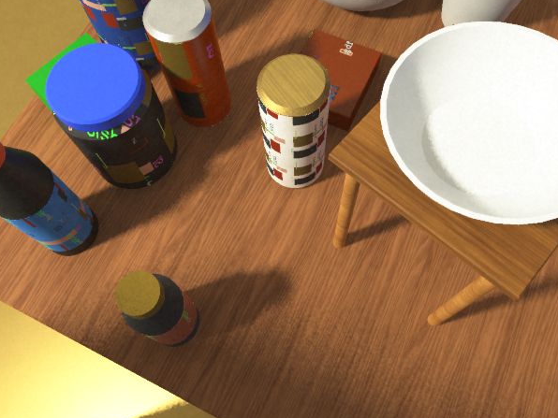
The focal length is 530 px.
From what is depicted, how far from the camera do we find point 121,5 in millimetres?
450

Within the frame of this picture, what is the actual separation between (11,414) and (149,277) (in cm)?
115.8

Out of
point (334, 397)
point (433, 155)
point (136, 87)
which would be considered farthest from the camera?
point (334, 397)

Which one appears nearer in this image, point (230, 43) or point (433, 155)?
point (433, 155)

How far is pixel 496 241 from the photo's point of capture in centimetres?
28.2

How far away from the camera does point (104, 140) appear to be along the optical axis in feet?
1.318

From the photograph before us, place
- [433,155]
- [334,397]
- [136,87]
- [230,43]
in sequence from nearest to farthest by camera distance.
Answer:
[433,155]
[136,87]
[334,397]
[230,43]

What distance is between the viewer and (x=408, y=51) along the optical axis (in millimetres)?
286

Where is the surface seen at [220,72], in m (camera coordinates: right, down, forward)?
(-0.051, -0.119, 0.456)

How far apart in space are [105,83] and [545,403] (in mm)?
420

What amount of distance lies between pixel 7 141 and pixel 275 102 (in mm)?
306

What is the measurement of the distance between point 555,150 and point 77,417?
4.160 ft

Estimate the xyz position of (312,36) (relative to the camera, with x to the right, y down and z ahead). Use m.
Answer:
(0.033, -0.171, 0.518)

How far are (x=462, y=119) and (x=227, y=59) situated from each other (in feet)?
0.999

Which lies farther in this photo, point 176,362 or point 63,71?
point 176,362

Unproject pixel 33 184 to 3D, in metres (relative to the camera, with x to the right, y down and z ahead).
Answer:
(-0.173, -0.017, 0.369)

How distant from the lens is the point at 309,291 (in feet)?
1.482

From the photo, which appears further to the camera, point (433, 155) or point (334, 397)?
point (334, 397)

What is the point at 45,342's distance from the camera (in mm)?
1319

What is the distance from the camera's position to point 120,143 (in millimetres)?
411

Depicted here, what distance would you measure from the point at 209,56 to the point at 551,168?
267mm

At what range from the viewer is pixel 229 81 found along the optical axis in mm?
533

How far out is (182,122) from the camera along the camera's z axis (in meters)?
0.518
